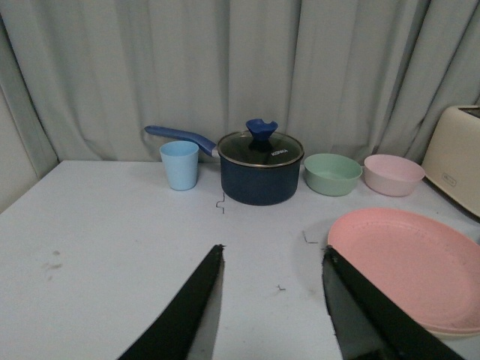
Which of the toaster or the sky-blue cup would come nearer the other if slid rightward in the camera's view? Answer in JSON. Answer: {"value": "the sky-blue cup"}
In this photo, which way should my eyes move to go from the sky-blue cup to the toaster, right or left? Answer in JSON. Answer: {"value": "right"}
